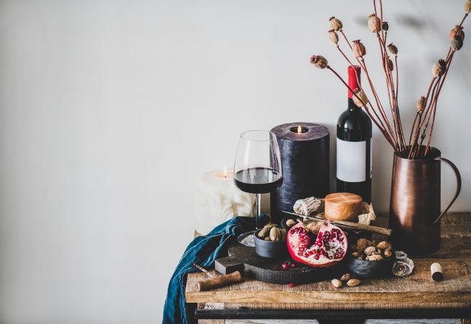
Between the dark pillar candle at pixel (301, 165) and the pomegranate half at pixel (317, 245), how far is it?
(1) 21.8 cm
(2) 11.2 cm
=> (1)
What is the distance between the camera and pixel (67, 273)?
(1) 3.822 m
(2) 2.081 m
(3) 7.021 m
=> (2)
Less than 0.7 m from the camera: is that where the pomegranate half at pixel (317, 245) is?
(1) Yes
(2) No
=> (2)
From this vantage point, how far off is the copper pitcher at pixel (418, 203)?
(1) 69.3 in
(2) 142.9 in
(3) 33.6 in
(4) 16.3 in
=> (1)
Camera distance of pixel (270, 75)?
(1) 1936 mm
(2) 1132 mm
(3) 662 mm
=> (1)
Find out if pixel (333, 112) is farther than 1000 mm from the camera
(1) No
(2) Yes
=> (2)
